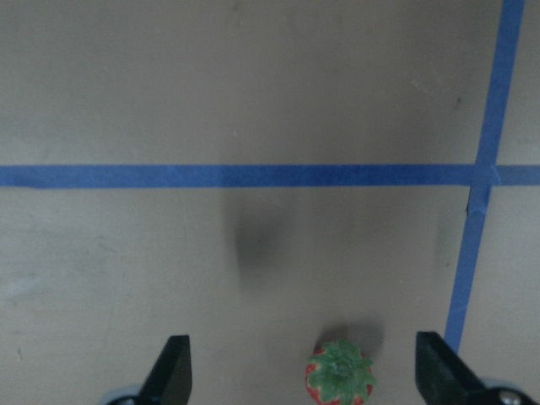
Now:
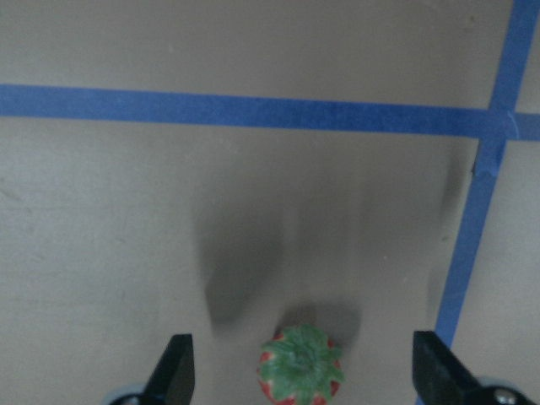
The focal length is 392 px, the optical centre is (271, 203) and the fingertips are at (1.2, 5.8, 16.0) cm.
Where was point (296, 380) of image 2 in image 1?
[340, 385]
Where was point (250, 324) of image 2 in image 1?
[295, 342]
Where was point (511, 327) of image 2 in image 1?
[506, 334]
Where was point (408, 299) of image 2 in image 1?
[421, 314]
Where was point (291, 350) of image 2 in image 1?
[333, 361]
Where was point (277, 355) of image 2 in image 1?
[322, 366]
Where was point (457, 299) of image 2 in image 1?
[461, 312]
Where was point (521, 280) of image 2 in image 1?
[510, 295]
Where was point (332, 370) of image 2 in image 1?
[366, 376]
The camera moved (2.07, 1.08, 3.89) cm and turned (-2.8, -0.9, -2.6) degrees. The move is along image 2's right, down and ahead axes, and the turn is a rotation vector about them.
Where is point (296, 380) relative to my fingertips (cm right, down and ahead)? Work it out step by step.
Match in image 1: (340, 385)
Lens distortion: small
Without the rotation = (340, 385) rotated by (2.8, 0.9, 2.6) degrees = (337, 366)
Parallax in x = 337 - 296 = 41 px
Pixels from centre = 337 - 271 = 66 px
Depth = (focal length × move right - pixels from centre × move ahead) / parallax = (392 × 2.07 - 66 × 3.89) / 41 = (811.44 - 256.74) / 41 = 554.7 / 41 = 13.5 cm
Right of the camera = (x - centre x) × depth / focal length = (296 - 271) × 13.5 / 392 = 0.9 cm
Down from the camera = (y - centre y) × depth / focal length = (380 - 203) × 13.5 / 392 = 6.1 cm
From the fingertips = (right, down, depth) - fingertips = (0.9, 6.1, 13.5) - (1.2, 5.8, 16.0) = (-0.3, 0.3, -2.5) cm
Would closing now pinch that exact spot? maybe
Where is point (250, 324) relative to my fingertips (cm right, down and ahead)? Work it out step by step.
Match in image 1: (295, 342)
Lens distortion: small
Without the rotation = (295, 342) rotated by (2.8, 0.9, 2.6) degrees = (295, 322)
Parallax in x = 295 - 250 = 45 px
Pixels from centre = 295 - 271 = 24 px
Depth = (focal length × move right - pixels from centre × move ahead) / parallax = (392 × 2.07 - 24 × 3.89) / 45 = (811.44 - 93.36) / 45 = 718.08 / 45 = 16.0 cm
Right of the camera = (x - centre x) × depth / focal length = (250 - 271) × 16.0 / 392 = -0.9 cm
Down from the camera = (y - centre y) × depth / focal length = (324 - 203) × 16.0 / 392 = 4.9 cm
From the fingertips = (right, down, depth) - fingertips = (-0.9, 4.9, 16.0) - (1.2, 5.8, 16.0) = (-2.1, -0.9, 0.0) cm
Would closing now pinch that exact spot? maybe
